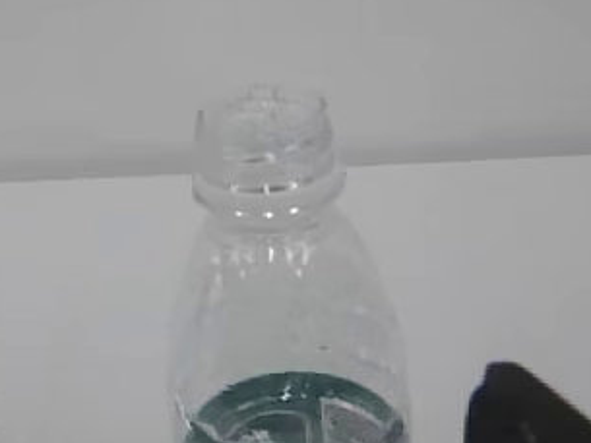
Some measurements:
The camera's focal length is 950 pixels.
Of the surface at 57,364 and the surface at 37,99, nearest the camera position is the surface at 57,364.
Of the surface at 469,227 and the surface at 119,403, nearest the camera position is the surface at 119,403.
Of the surface at 462,391 and the surface at 152,53, nearest the camera position is the surface at 462,391.
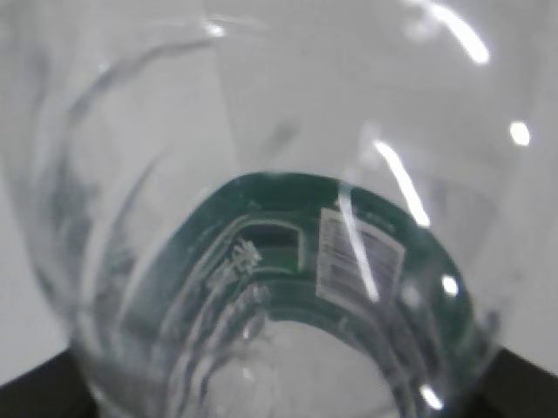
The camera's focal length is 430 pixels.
Of the surface at 540,333 and the surface at 31,352, nearest the camera position is the surface at 540,333.
